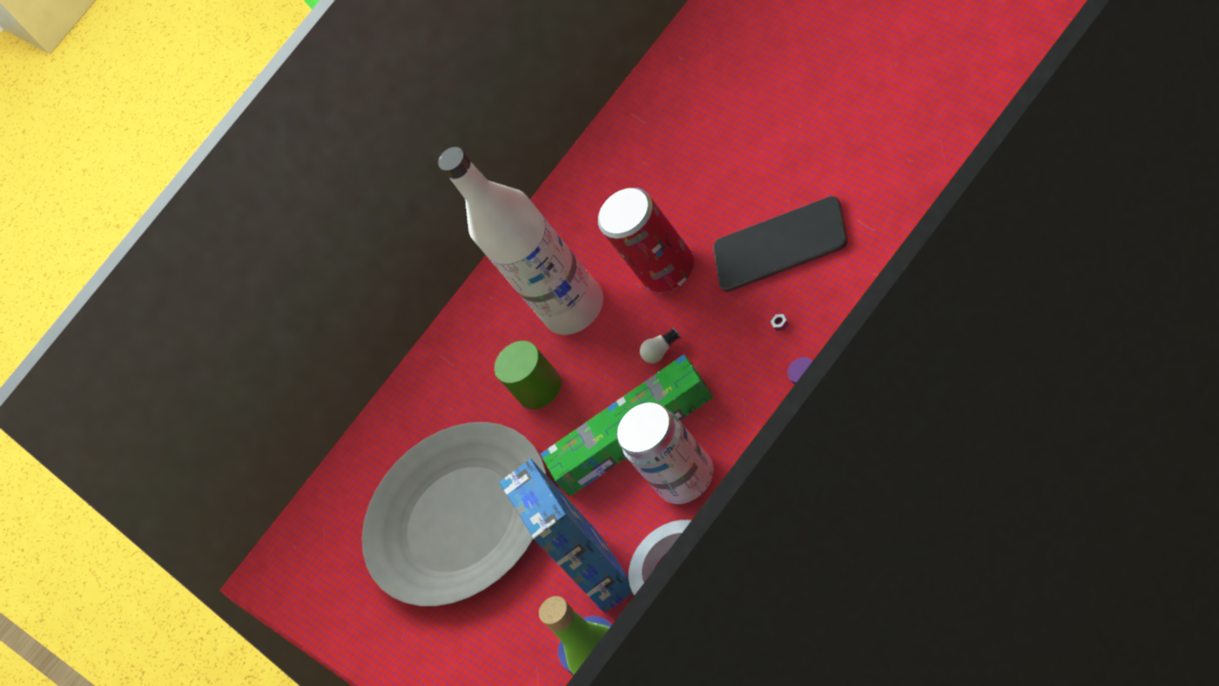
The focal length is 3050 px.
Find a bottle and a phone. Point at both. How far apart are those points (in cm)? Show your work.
Bottle: at (525, 248), depth ≈ 333.5 cm
Phone: at (780, 244), depth ≈ 338.4 cm
Offset in the image plane ≈ 28.2 cm
Depth offset = 338.4 − 333.5 = 4.9 cm
Distance = √(offset in the image plane² + depth offset²) = √(28.2² + 4.9²) = 28.6 cm
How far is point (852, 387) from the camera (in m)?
2.717
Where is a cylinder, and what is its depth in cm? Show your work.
Location: (528, 375)
Edge pixels: (504, 348), (551, 401)
Span in the image = √((551 − 504)² + (401 − 348)²) = 71 px
Actual span ≈ 7.9 cm
Depth = focal length × actual span / span in the image = 3050 × 7.9 / 71 = 339.4 cm
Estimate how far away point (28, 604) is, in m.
4.659
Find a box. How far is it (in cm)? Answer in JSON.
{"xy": [601, 431], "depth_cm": 331.8}
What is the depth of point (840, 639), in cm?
285.2
